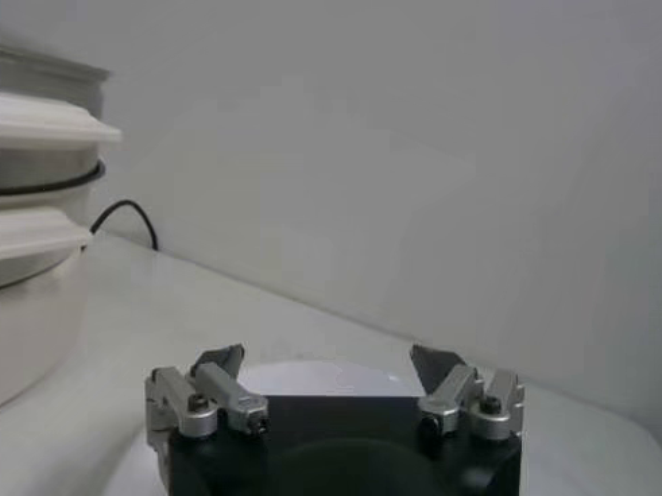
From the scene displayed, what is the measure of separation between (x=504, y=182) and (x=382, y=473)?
0.397m

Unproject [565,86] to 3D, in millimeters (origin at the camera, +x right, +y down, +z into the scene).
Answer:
(223, -154, 431)

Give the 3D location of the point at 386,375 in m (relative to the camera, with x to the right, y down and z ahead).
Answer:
(0.050, 0.118, 0.412)

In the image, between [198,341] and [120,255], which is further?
[120,255]

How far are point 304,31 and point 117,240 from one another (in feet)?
1.226

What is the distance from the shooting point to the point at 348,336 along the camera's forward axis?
0.497 meters

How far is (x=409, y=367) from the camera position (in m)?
0.465

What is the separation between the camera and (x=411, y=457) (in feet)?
0.441

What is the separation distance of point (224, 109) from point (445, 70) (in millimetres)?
264

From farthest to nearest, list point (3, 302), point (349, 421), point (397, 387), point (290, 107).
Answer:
point (290, 107) > point (397, 387) > point (3, 302) > point (349, 421)

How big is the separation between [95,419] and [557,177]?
0.455 metres

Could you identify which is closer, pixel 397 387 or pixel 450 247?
pixel 397 387

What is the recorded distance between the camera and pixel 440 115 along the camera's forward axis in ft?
1.538

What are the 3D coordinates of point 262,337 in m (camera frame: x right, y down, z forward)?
(-0.071, 0.092, 0.451)

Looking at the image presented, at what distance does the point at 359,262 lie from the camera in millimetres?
524

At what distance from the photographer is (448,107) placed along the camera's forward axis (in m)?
0.465

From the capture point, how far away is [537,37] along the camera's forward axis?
0.430 m

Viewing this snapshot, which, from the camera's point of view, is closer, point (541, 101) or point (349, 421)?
point (349, 421)

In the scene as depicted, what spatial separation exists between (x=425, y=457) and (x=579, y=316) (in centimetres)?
40.1

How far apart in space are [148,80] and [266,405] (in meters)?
0.546

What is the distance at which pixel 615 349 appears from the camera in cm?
46.3

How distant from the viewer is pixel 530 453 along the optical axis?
371 millimetres

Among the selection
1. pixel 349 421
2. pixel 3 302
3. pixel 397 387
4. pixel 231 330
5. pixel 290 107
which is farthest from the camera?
pixel 290 107
